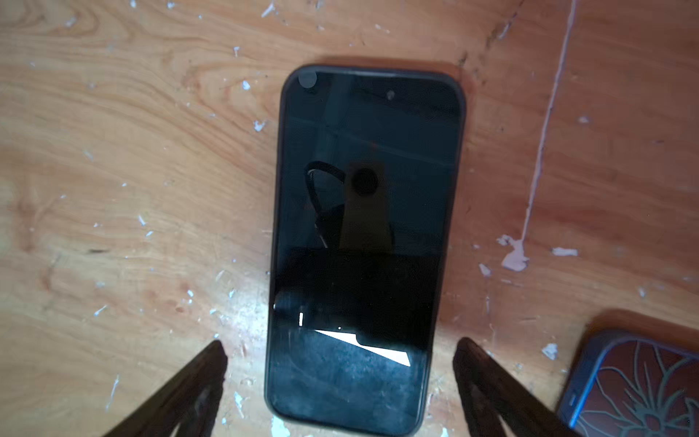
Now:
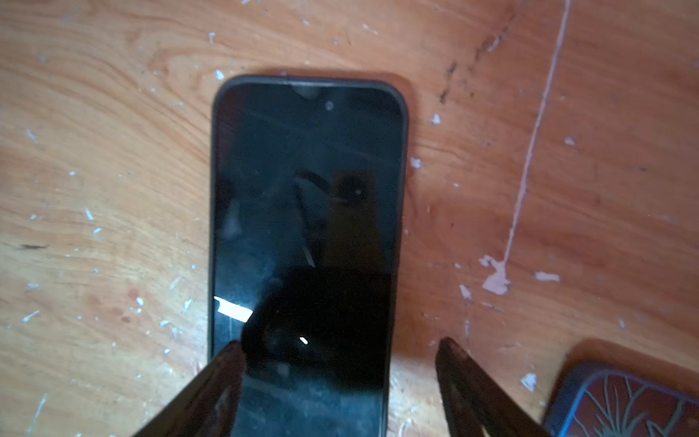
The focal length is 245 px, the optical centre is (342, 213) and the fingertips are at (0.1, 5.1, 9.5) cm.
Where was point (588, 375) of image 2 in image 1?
[608, 342]
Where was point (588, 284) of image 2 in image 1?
[606, 257]
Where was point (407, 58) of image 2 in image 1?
[419, 53]
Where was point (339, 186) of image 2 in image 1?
[357, 178]
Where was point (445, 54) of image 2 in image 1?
[456, 45]
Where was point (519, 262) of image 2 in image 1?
[536, 240]
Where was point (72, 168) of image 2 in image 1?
[124, 180]
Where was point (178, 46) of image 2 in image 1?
[207, 62]
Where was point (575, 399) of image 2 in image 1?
[595, 365]
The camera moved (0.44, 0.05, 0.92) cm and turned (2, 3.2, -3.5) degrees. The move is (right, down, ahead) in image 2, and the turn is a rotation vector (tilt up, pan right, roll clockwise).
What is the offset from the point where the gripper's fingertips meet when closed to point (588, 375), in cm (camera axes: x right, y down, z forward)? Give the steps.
In image 1: (608, 342)
Lens distortion: small, but non-square pixels can throw off triangulation
Depth ≈ 9.7 cm
Right of the camera ≈ 9.7 cm
Down from the camera ≈ 6.0 cm
Offset = (right, down, depth) - fingertips = (9.7, 6.0, 9.7) - (0.1, 5.1, 9.5) = (9.6, 0.9, 0.2) cm
Between the fingers? no
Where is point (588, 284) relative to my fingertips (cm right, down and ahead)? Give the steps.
In image 1: (606, 257)
Lens distortion: small
Without the rotation = (606, 257) rotated by (-2, -3.2, 3.5) degrees = (577, 278)
Disparity in x = 577 - 588 = -11 px
Pixels from centre = 577 - 342 = 235 px
Depth = (focal length * move right - pixels from centre * move ahead) / disparity = (245 * 0.44 - 235 * 0.92) / (-11) = (107.8 - 216.2) / (-11) = -108.4 / (-11) = 9.9 cm
Right of the camera ≈ 10.0 cm
Down from the camera ≈ 2.7 cm
Offset = (right, down, depth) - fingertips = (10.0, 2.7, 9.9) - (0.1, 5.1, 9.5) = (9.9, -2.4, 0.4) cm
Between the fingers? no
